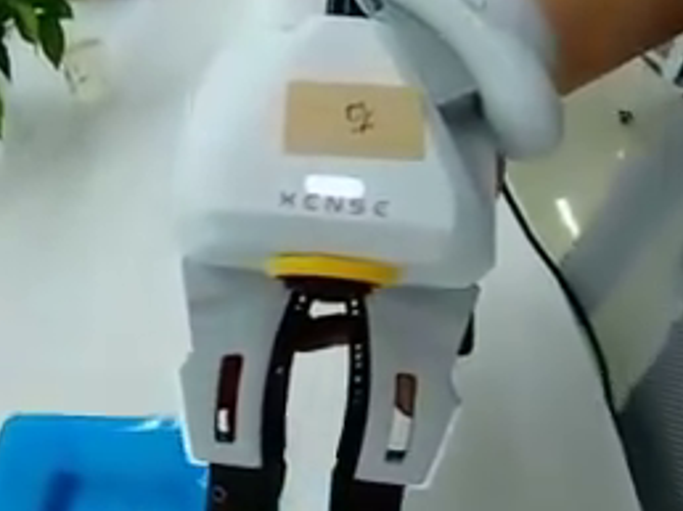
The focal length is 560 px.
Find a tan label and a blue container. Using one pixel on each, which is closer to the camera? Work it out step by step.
Tan label: pixel (361, 123), depth ≈ 9.7 cm
Blue container: pixel (72, 485), depth ≈ 28.9 cm
Comparison: 9.7 < 28.9
Closer: tan label
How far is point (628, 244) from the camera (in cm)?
33.7
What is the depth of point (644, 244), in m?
0.327
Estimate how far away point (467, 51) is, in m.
0.098
